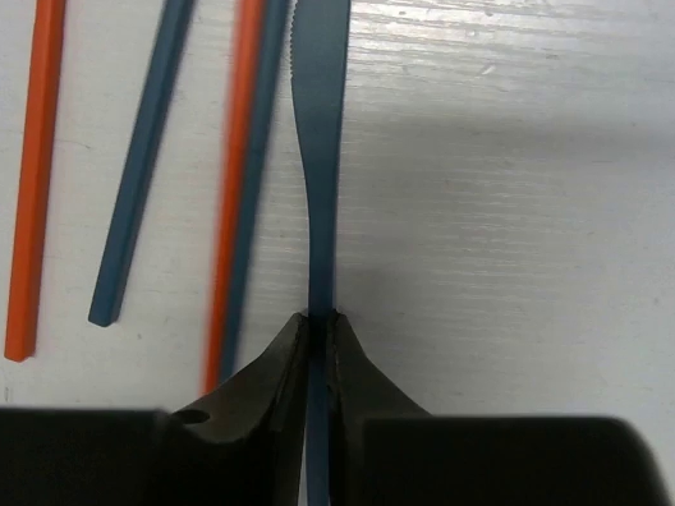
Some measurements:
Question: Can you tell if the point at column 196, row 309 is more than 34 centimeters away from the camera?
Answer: No.

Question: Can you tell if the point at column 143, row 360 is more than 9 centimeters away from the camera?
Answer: Yes.

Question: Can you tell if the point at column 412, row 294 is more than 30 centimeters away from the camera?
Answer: No.

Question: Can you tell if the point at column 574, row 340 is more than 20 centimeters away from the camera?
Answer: No.

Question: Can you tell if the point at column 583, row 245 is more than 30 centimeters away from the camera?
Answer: No.

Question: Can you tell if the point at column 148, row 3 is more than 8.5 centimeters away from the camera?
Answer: Yes.

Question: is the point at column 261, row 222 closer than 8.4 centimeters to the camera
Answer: No.

